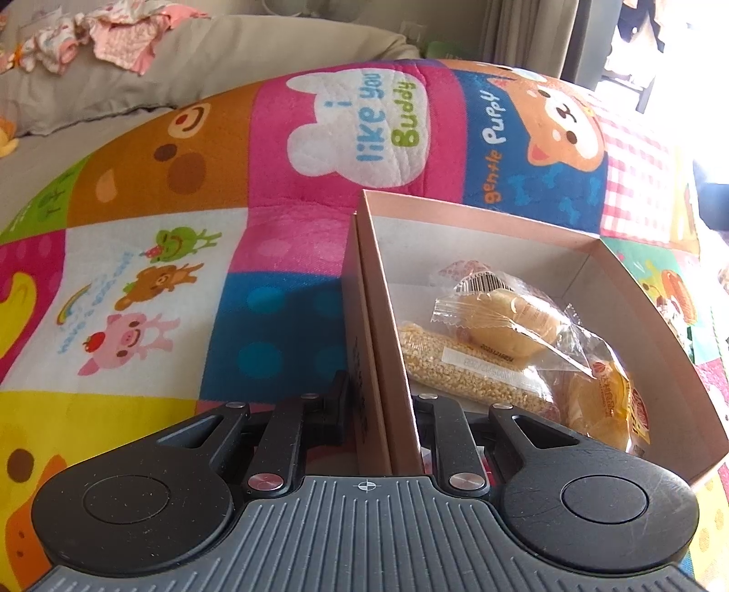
> What's the camera depth reading for the spot at pixel (x=582, y=48) in centimetres? Reply in plain English.
48.4 centimetres from the camera.
> Estimate the camera's range to the colourful patchwork mat @ (x=182, y=182). (in centimetres) Reply in plain English.
Roughly 25.4 centimetres.
> The wrapped bun @ (x=515, y=319) to the pink box @ (x=638, y=296), how far in centimetres? Reply in plain English.
approx 12.5 centimetres
> what depth is the spot at pixel (x=106, y=394) at
(in centimetres) Reply in plain English.
About 13.6 centimetres from the camera.
> For the log: distance between the yellow-labelled wrapped cake @ (x=606, y=405) and the colourful patchwork mat @ (x=182, y=182) in centimetres? Reply in plain English.
Estimated: 34.5 centimetres.
